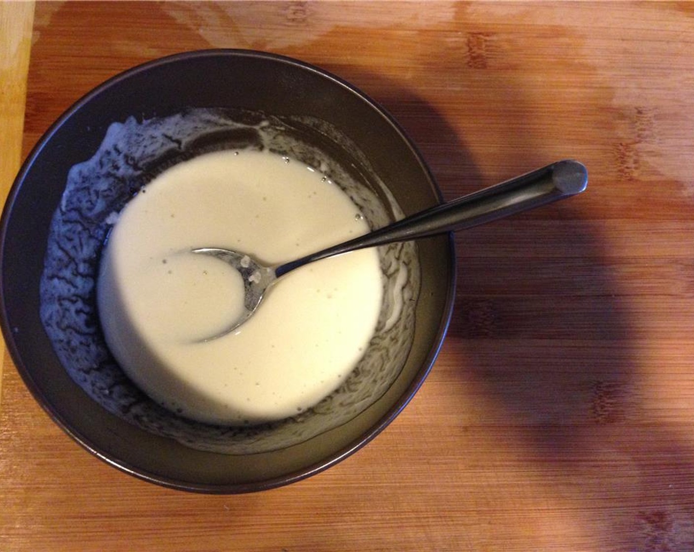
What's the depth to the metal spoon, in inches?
12.1 inches
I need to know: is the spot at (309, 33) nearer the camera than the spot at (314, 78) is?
no
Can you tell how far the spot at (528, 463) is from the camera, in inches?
14.3 inches
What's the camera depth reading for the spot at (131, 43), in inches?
15.0 inches
